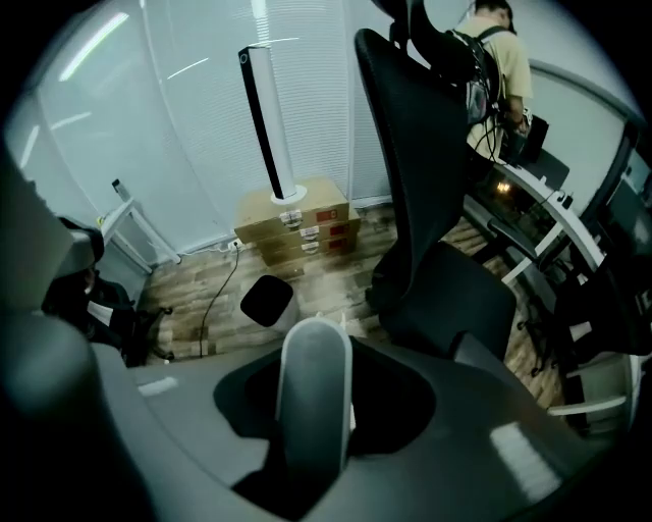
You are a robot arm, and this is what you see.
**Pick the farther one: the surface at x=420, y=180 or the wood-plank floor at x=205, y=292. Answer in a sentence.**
Between the surface at x=420, y=180 and the wood-plank floor at x=205, y=292, the greater distance from the camera belongs to the wood-plank floor at x=205, y=292.

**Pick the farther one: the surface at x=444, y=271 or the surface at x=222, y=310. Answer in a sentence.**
Between the surface at x=444, y=271 and the surface at x=222, y=310, the greater distance from the camera belongs to the surface at x=222, y=310.

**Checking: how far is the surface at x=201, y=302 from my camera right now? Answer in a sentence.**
Looking through the camera, the surface at x=201, y=302 is about 0.961 m away.

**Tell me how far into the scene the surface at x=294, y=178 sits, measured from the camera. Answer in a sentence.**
The image puts the surface at x=294, y=178 at a depth of 1.100 m.

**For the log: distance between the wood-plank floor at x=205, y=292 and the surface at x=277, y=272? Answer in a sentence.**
The segment joining the wood-plank floor at x=205, y=292 and the surface at x=277, y=272 has a length of 0.615 m.

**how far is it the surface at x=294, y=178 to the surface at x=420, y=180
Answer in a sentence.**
The distance separating the surface at x=294, y=178 and the surface at x=420, y=180 is roughly 1.105 m.

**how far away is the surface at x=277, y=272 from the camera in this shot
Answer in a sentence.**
The z-distance from the camera to the surface at x=277, y=272 is 1.085 m.

